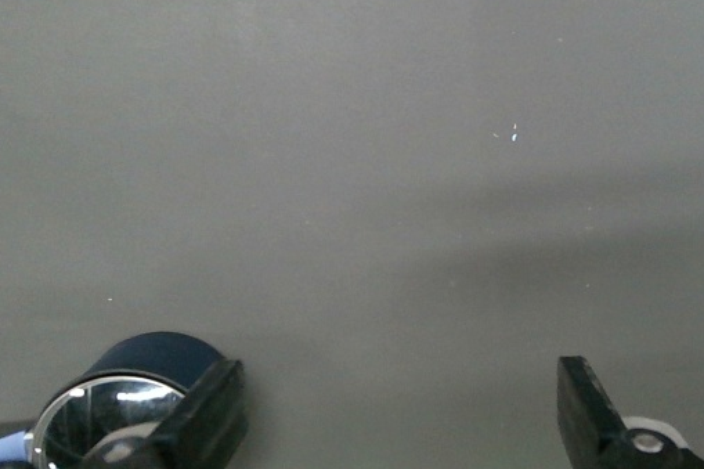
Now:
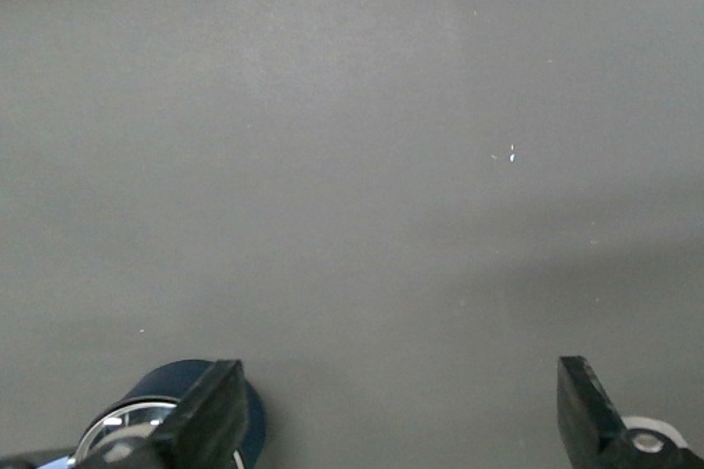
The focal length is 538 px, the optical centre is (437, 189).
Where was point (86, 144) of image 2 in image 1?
[56, 95]
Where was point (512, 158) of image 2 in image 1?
[514, 137]
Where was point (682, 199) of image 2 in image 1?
[679, 189]
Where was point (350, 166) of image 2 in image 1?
[346, 136]
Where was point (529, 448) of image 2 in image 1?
[509, 430]
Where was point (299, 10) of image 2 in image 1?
out of view
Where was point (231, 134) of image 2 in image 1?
[219, 94]
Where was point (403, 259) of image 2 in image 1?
[395, 235]
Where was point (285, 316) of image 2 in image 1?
[268, 289]
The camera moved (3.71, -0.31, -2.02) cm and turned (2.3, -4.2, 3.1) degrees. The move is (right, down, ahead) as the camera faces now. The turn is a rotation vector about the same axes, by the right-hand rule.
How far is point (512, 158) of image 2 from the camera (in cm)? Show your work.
Match in image 1: (514, 137)
Lens distortion: small
Without the rotation = (514, 137) rotated by (-2.3, 4.2, -3.1) degrees = (552, 153)
Parallax in x = 552 - 512 = 40 px
Pixels from centre = 552 - 437 = 115 px
Depth = (focal length * move right - pixels from centre * move ahead) / parallax = (538 * 3.71 - 115 * (-2.02)) / 40 = (1995.98 - (-232.3)) / 40 = 2228.28 / 40 = 55.7 cm
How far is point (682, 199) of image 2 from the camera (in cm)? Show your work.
Match in image 1: (679, 189)
Lens distortion: small
Without the rotation = (679, 189) rotated by (-2.3, 4.2, -3.1) degrees = (728, 196)
Parallax in x = 728 - 682 = 46 px
Pixels from centre = 728 - 437 = 291 px
Depth = (focal length * move right - pixels from centre * move ahead) / parallax = (538 * 3.71 - 291 * (-2.02)) / 46 = (1995.98 - (-587.82)) / 46 = 2583.8 / 46 = 56.2 cm
